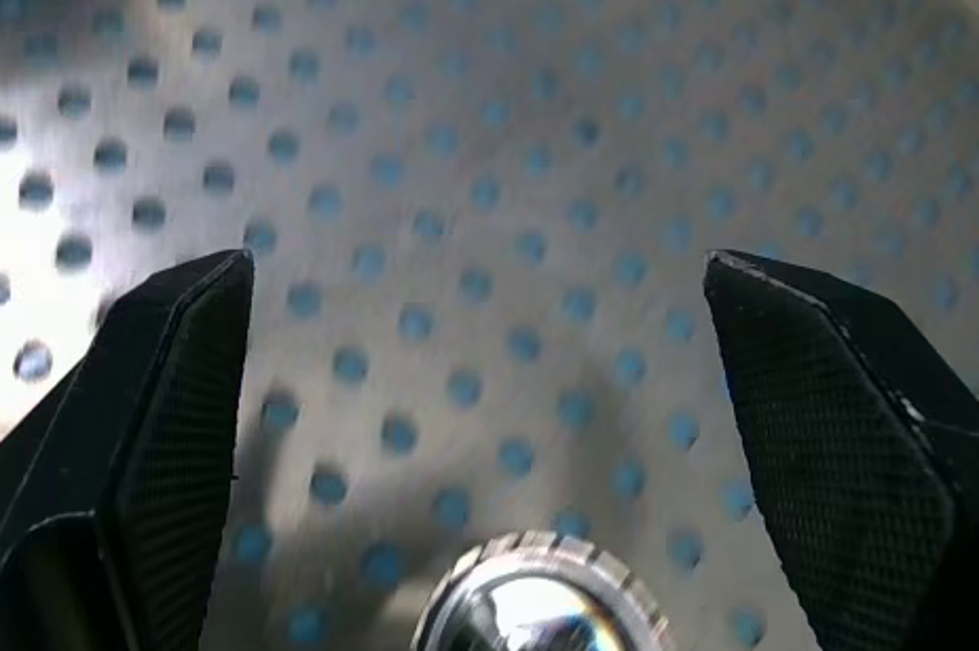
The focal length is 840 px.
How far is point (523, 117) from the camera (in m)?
0.196
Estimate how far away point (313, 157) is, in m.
0.180
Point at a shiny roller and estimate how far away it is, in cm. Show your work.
Pixel: (529, 624)
Edge pixels: (419, 619), (667, 619)
Apparent size = 667 − 419 = 248 px
Real size ≈ 4.0 cm
Distance = focal length × real size / apparent size = 840 × 4.0 / 248 = 13.5 cm
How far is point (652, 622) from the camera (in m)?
0.133
